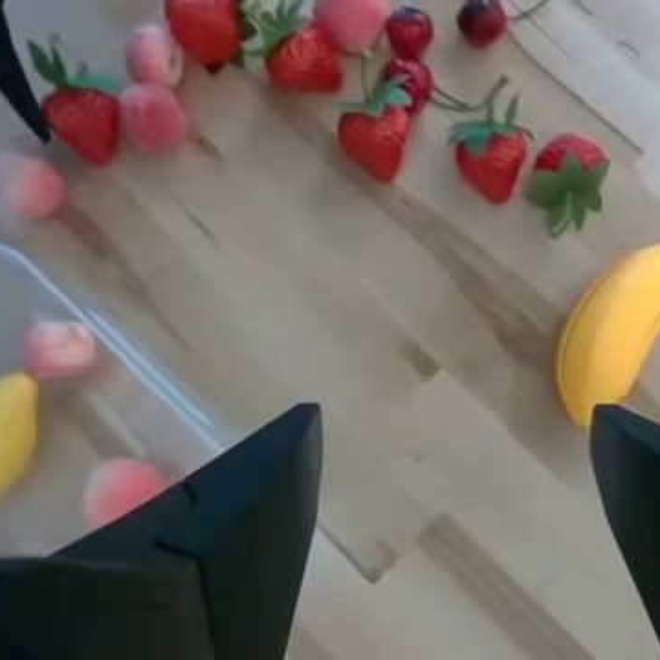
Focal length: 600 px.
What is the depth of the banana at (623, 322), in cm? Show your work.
Physical size ≈ 3.6 cm
Edges: (585, 289), (652, 347)
Apparent size = √((652 - 585)² + (347 - 289)²) = 89 px
Distance = focal length · physical size / apparent size = 600 · 3.6 / 89 = 24.3 cm
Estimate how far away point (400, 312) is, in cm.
27.1
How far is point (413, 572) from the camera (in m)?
0.253
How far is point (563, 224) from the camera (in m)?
0.267
